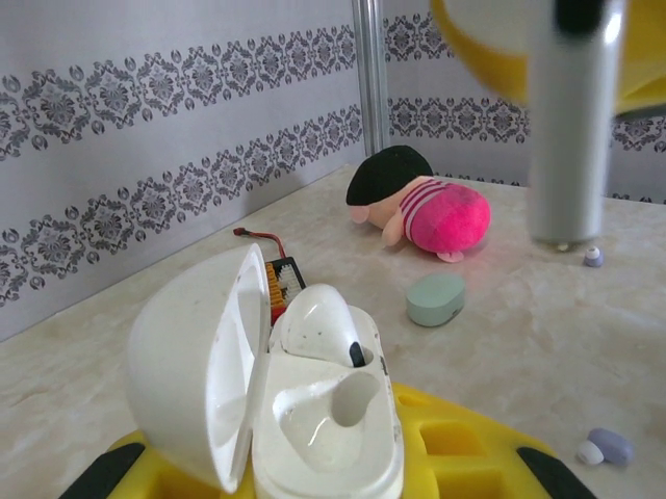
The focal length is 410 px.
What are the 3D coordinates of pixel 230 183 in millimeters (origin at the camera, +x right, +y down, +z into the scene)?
(-138, -101, 593)

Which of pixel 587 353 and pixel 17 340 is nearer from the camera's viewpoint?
pixel 587 353

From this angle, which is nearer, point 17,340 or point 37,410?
point 37,410

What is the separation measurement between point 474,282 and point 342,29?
0.517 m

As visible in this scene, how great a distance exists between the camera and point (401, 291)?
1.328ft

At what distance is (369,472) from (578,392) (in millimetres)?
287

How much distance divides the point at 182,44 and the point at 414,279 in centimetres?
39.4

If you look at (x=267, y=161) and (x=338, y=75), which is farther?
(x=338, y=75)

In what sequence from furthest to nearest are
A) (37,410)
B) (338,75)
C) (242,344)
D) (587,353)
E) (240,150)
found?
(338,75) > (240,150) > (37,410) > (587,353) > (242,344)

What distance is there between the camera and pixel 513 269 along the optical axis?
413 mm

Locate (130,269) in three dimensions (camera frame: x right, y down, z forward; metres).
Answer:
(-0.242, 0.021, 0.505)

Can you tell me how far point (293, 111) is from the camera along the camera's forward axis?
25.73 inches

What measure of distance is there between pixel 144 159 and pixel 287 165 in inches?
9.45

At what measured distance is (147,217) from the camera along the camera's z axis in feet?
1.667

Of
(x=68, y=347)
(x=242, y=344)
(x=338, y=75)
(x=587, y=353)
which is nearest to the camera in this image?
(x=242, y=344)

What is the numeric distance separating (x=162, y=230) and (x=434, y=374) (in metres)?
0.385

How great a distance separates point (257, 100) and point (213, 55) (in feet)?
0.293

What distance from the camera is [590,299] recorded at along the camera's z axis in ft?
1.170

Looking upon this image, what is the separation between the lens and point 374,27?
2.310ft

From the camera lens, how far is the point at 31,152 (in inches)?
15.86

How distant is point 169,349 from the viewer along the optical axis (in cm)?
5.3

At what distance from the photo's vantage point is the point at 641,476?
0.734 ft

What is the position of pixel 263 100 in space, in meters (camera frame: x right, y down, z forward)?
(-0.092, -0.226, 0.605)
